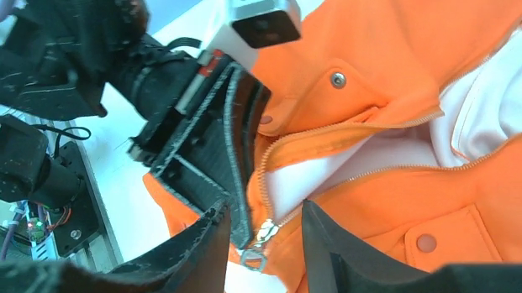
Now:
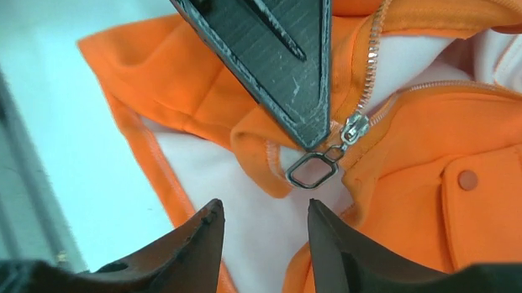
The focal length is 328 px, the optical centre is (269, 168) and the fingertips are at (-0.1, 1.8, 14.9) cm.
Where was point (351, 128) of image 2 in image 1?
[264, 232]
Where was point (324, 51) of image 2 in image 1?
[238, 190]
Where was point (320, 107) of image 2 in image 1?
[241, 223]
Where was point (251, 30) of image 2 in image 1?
[200, 185]
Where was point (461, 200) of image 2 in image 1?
[422, 261]
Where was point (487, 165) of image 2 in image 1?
[442, 228]
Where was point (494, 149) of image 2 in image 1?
[449, 212]
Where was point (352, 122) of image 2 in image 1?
[264, 228]
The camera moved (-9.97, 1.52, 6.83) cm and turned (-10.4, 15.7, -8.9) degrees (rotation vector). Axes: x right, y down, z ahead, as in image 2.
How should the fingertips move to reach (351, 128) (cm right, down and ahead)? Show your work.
Same point in image 1: (264, 232)
Lens distortion: small
Without the rotation = (264, 232) rotated by (10.4, -15.7, 8.9) degrees = (167, 164)
Parallax in x = 167 - 351 = -184 px
Pixels from centre = 167 - 269 = -102 px
Depth = (focal length · move right - pixels from centre · move ahead) / parallax = (328 · (-9.97) - (-102) · 6.83) / (-184) = (-3270.16 - (-696.66)) / (-184) = -2573.5 / (-184) = 14.0 cm
Right of the camera = (x - centre x) · depth / focal length = (351 - 269) · 14.0 / 328 = 3.5 cm
Down from the camera = (y - centre y) · depth / focal length = (128 - 168) · 14.0 / 328 = -1.7 cm
Offset = (right, down, depth) - fingertips = (3.5, -1.7, 14.0) - (-0.1, 1.8, 14.9) = (3.6, -3.5, -0.9) cm
If I closed now, would that point be between the fingertips? no
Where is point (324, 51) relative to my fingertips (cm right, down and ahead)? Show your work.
Same point in image 1: (238, 190)
Lens distortion: small
Without the rotation = (238, 190) rotated by (10.4, -15.7, 8.9) degrees = (144, 117)
Parallax in x = 144 - 324 = -180 px
Pixels from centre = 144 - 269 = -125 px
Depth = (focal length · move right - pixels from centre · move ahead) / parallax = (328 · (-9.97) - (-125) · 6.83) / (-180) = (-3270.16 - (-853.75)) / (-180) = -2416.41 / (-180) = 13.4 cm
Right of the camera = (x - centre x) · depth / focal length = (324 - 269) · 13.4 / 328 = 2.2 cm
Down from the camera = (y - centre y) · depth / focal length = (51 - 168) · 13.4 / 328 = -4.8 cm
Offset = (right, down, depth) - fingertips = (2.2, -4.8, 13.4) - (-0.1, 1.8, 14.9) = (2.3, -6.6, -1.5) cm
If I closed now, would that point be between the fingertips? no
